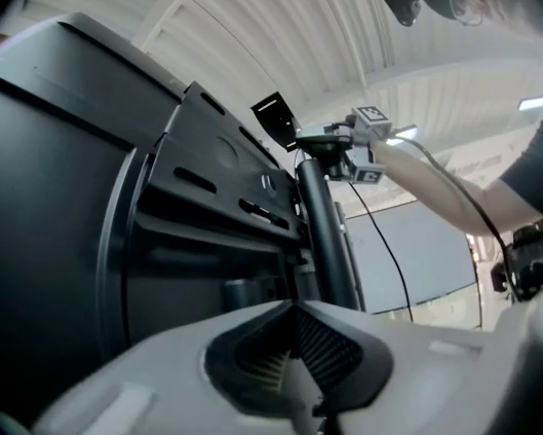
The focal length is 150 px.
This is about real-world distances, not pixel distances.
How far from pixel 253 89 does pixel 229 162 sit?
1.606m

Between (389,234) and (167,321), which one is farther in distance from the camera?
(389,234)

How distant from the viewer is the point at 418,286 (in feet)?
2.859

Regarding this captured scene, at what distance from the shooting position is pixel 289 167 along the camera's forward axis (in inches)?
93.21

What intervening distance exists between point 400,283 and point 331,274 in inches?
51.85

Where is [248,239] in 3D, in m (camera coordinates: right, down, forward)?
(-0.020, 0.019, 0.137)

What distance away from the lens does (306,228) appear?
224 millimetres

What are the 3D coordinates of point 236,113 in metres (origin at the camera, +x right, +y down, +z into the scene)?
(-0.371, -1.075, 1.439)

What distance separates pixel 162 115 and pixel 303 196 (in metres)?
0.234

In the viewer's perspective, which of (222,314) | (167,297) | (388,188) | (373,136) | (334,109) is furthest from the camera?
(388,188)

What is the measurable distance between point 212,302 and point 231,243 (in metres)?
0.082

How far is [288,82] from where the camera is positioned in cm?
118.7

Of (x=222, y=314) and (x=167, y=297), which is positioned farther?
(x=222, y=314)

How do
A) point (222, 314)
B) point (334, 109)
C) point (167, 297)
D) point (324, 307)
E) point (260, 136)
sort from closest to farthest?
point (324, 307), point (167, 297), point (222, 314), point (334, 109), point (260, 136)

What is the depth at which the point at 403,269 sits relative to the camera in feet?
3.201

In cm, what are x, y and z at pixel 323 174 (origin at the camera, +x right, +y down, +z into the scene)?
(8.8, -7.5, 25.1)

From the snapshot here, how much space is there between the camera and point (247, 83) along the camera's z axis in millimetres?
1171

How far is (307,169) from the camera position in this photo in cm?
24.9

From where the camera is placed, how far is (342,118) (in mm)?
1575

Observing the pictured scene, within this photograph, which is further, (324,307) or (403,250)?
(403,250)

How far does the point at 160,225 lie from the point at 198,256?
9.1 cm

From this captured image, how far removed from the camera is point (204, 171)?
9.5cm

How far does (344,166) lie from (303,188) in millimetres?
92
